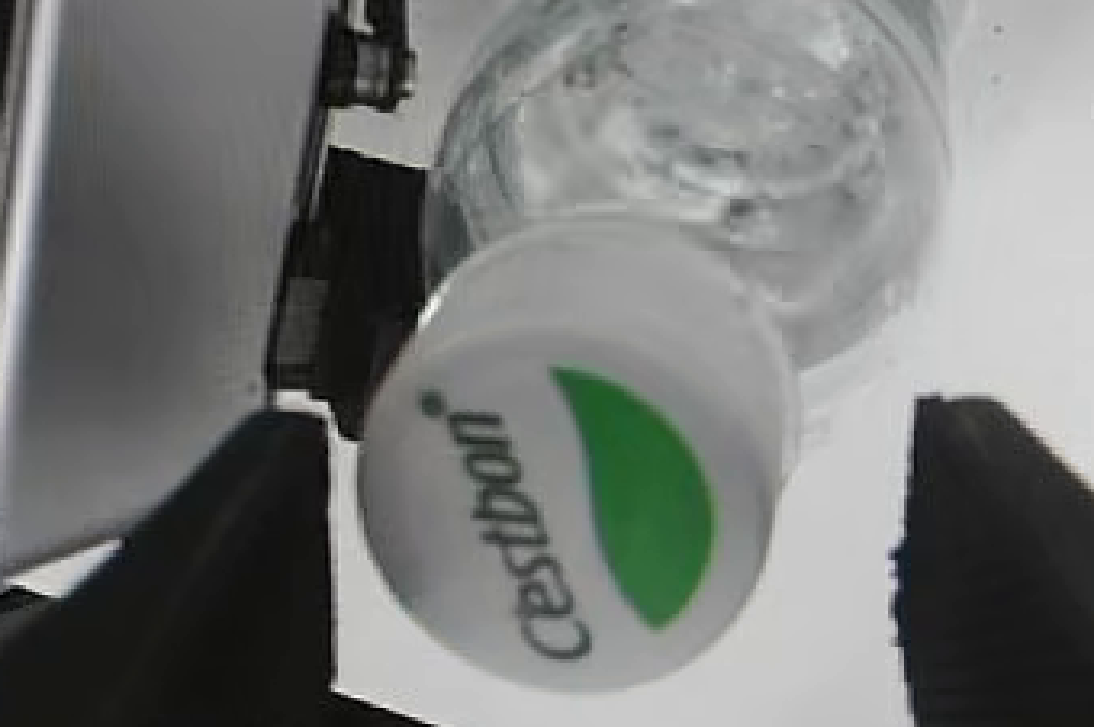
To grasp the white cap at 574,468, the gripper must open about 29 millimeters.
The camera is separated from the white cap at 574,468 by 111 millimeters.
